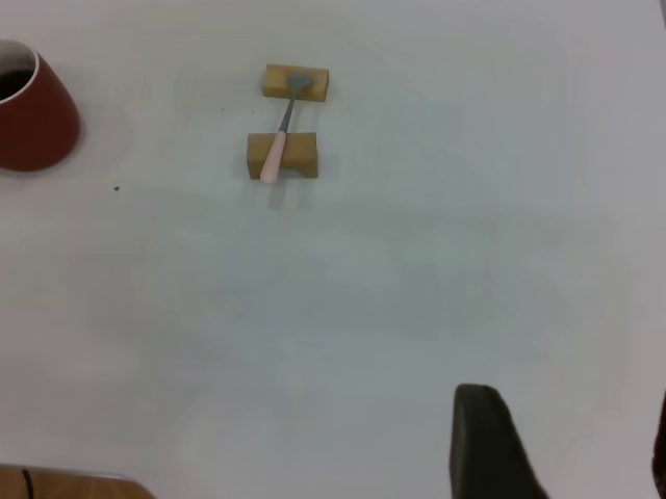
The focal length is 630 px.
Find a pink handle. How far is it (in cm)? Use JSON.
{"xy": [272, 166], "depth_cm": 54.7}
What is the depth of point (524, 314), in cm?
51.6
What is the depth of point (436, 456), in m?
0.46
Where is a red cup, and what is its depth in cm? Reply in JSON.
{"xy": [40, 125], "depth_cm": 54.9}
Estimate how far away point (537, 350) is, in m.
0.50
